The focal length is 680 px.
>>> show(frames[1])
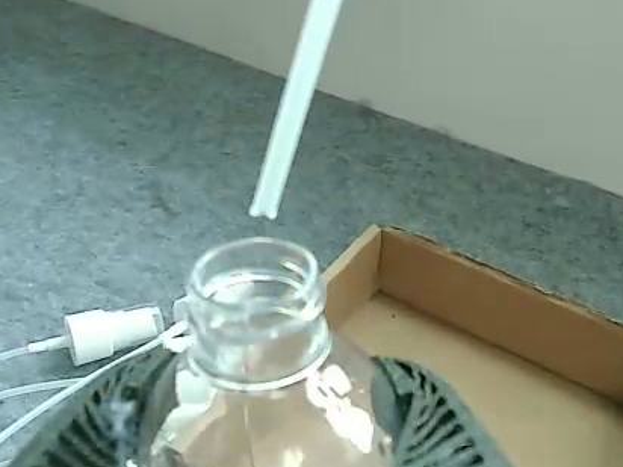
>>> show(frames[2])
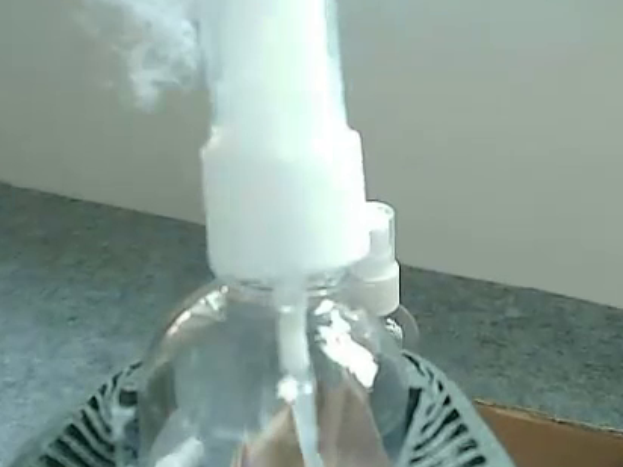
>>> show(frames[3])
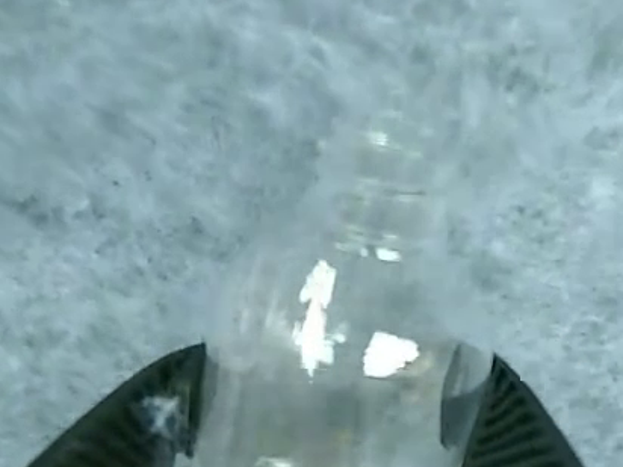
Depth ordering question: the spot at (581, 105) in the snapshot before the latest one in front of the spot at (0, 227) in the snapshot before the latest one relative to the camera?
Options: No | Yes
Yes
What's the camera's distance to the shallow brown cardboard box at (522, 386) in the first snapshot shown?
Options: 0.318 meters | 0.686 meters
0.318 meters
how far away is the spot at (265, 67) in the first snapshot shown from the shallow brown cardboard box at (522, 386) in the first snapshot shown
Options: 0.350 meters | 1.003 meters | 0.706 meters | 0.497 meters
0.350 meters
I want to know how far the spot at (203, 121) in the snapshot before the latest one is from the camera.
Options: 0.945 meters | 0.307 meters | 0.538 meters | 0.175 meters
0.538 meters
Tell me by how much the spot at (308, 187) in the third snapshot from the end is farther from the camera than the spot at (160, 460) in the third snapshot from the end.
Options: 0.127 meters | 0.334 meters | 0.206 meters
0.334 meters
